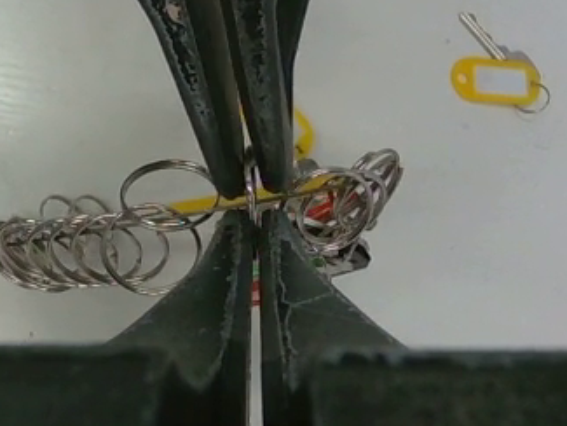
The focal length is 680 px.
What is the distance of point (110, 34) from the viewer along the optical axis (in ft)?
0.893

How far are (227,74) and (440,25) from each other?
8.96 inches

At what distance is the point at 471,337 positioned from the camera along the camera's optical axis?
309 millimetres

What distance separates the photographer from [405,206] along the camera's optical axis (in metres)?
0.307

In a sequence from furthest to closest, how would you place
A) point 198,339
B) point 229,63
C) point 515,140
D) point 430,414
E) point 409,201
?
point 515,140 → point 409,201 → point 229,63 → point 198,339 → point 430,414

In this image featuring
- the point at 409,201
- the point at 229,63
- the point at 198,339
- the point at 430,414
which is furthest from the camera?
the point at 409,201

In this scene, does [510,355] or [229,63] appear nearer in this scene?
[510,355]

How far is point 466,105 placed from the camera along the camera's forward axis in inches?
12.83

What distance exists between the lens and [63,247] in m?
0.243

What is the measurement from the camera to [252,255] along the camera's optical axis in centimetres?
11.6

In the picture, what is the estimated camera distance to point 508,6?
0.344m

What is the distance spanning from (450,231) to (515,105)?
7.6 centimetres

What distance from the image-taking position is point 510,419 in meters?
0.033

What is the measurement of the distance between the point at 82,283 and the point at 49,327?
2.1cm

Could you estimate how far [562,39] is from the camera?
353mm

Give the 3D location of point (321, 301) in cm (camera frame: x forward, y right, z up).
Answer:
(9.5, 0.5, -1.2)

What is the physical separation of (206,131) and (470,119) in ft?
0.725

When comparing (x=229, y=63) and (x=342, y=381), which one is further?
(x=229, y=63)

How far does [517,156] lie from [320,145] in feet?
0.339

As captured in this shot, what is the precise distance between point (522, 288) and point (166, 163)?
0.571 ft

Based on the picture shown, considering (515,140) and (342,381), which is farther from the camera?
(515,140)

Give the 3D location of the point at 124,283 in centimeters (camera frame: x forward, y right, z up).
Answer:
(25.3, -5.8, -2.6)

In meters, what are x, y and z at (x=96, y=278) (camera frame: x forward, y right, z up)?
(0.249, -0.068, -0.023)
